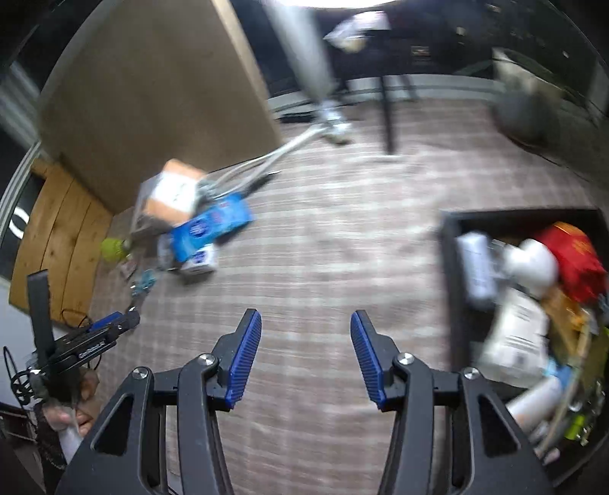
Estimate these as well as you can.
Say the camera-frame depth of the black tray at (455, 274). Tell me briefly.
It's roughly 19.3 cm from the lens.
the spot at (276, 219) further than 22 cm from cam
yes
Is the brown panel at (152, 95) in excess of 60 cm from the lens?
no
